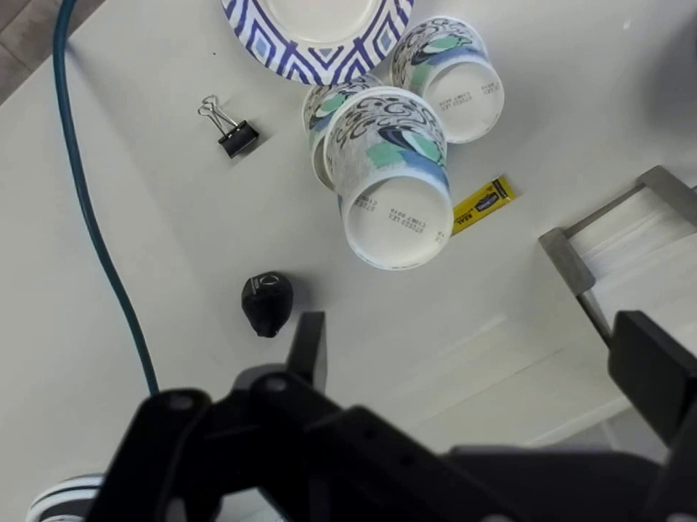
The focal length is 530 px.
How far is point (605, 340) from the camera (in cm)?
52.5
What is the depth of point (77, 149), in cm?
45.7
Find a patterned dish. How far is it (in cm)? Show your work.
Location: (316, 65)
Edge pixels: (242, 43), (396, 43)
Span in pixels = 396 - 242 = 154 px
True span: about 12.4 cm
Depth = focal length * true span / span in pixels = 530 * 12.4 / 154 = 42.7 cm
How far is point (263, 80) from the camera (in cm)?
47.8
